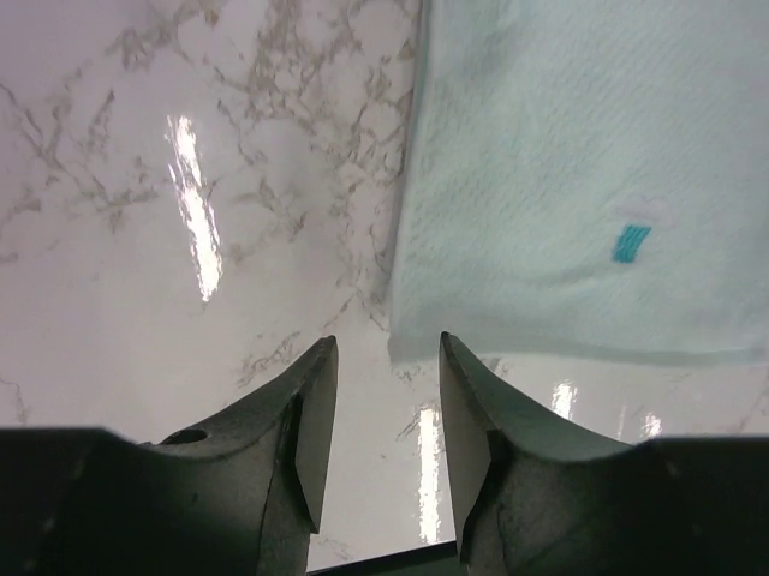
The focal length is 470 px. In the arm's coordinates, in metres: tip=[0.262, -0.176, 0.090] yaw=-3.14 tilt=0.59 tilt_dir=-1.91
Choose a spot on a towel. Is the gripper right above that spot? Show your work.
Towel: at (585, 209)
Going straight down, the gripper lands at: (352, 279)
Offset right in the picture ≈ 0.116 m
Offset up in the picture ≈ 0.029 m
Picture right, in the arm's axes = (cos(yaw), sin(yaw)) = (cos(-3.14), sin(-3.14)) = (-1.000, -0.002)
Picture up, in the arm's axes = (-sin(yaw), cos(yaw)) = (0.002, -1.000)
Move = offset right × picture right + offset up × picture up = 0.116 × (-1.000, -0.002) + 0.029 × (0.002, -1.000) = (-0.116, -0.029) m
Target = tip + move = (0.262, -0.176) + (-0.116, -0.029) = (0.146, -0.205) m
Length of the move = √((-0.116)² + (-0.029)²) = 0.120 m
Lined up (within 0.02 m)? 0.120 ≥ 0.02, so no
